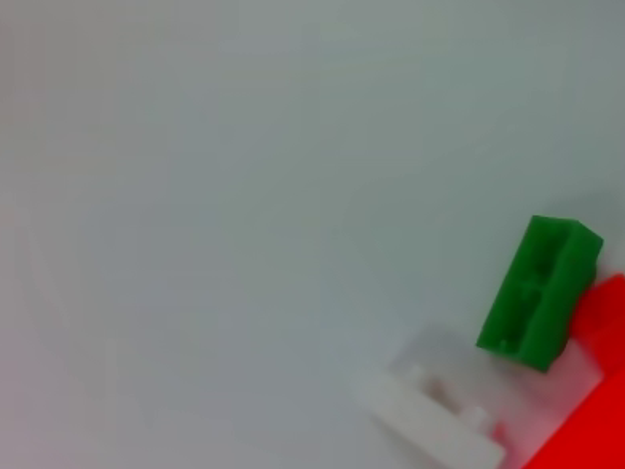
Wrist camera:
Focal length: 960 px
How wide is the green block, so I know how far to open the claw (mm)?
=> 16mm.
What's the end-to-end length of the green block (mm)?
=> 32mm.
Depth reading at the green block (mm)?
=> 204mm.
